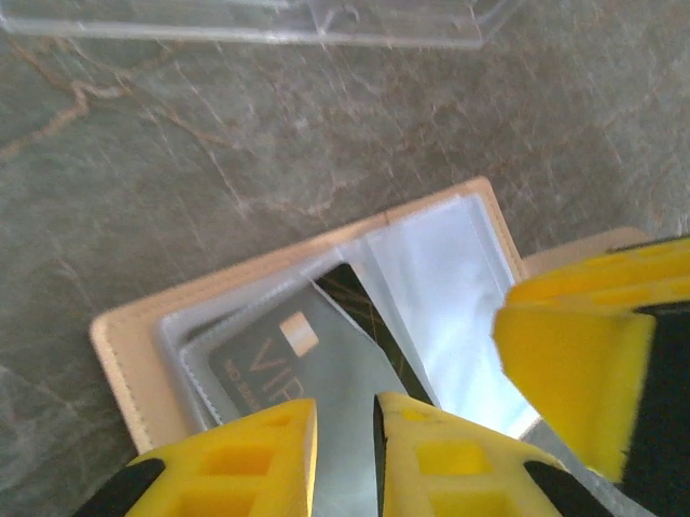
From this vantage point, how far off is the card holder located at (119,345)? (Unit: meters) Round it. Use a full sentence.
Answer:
The card holder located at (119,345) lies at roughly 0.11 m from the camera.
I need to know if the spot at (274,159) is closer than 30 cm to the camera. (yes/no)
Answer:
Yes
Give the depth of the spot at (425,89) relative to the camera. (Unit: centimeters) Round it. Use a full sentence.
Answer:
Looking through the camera, the spot at (425,89) is about 19 cm away.
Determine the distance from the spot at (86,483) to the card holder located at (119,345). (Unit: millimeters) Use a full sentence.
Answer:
From the spot at (86,483) to the card holder located at (119,345) it is 33 mm.
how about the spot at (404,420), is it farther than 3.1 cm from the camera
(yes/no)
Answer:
Yes
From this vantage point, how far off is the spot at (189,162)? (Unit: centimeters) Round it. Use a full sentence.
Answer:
Relative to the camera, the spot at (189,162) sits at a depth of 13 cm.
